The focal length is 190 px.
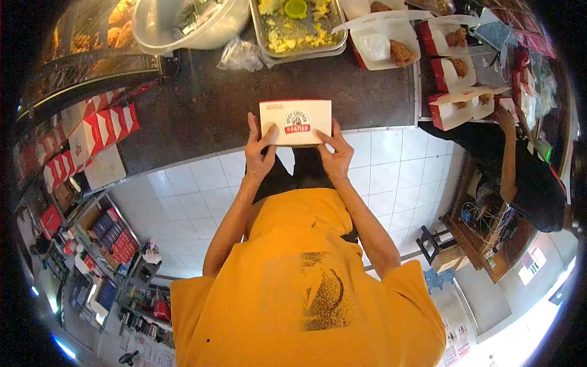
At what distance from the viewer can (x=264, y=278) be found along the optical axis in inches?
10.24

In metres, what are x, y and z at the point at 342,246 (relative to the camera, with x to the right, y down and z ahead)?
(0.089, 0.128, 0.358)

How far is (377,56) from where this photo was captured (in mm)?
377

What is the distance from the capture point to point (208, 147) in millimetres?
534

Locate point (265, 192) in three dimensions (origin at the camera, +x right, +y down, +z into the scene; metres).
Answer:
(-0.103, 0.031, 0.569)

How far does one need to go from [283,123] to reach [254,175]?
149mm

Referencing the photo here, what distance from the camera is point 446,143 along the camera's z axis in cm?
143.5

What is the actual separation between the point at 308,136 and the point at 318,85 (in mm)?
154

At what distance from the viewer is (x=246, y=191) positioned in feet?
1.503

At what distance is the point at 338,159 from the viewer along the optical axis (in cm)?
45.6

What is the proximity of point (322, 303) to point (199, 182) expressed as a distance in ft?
5.138

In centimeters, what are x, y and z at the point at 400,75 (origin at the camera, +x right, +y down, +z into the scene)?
(30.8, -32.1, 44.0)

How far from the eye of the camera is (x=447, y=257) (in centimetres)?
168.3

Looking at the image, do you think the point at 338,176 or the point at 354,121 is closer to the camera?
the point at 338,176

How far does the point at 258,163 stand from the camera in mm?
463

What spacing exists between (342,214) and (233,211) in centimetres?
26.9

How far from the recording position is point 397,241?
81.34 inches

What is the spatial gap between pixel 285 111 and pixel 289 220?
0.265m

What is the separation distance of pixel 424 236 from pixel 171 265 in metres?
3.452

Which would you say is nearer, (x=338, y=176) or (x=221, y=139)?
(x=338, y=176)

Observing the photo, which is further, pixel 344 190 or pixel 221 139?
pixel 221 139
